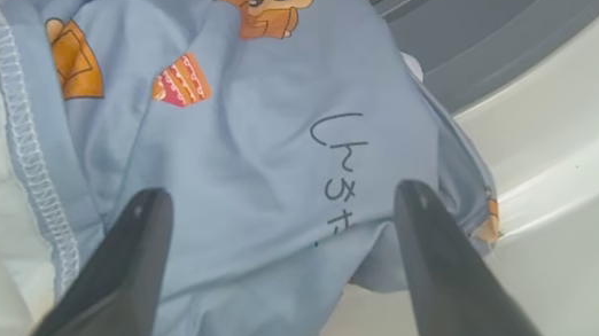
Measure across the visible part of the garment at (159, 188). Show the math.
Actual span ≈ 14.2 cm
Edge pixels: (17, 286), (390, 30)
Span in the image = √((390 - 17)² + (286 - 30)²) = 452 px
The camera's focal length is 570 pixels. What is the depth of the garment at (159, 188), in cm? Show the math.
Distance from the camera = focal length × actual span / span in the image = 570 × 14.2 / 452 = 17.9 cm
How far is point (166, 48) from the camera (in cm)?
17.9
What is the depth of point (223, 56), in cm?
18.1
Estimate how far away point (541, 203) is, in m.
0.255
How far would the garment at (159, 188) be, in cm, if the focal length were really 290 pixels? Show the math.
Distance from the camera = focal length × actual span / span in the image = 290 × 14.2 / 452 = 9.1 cm
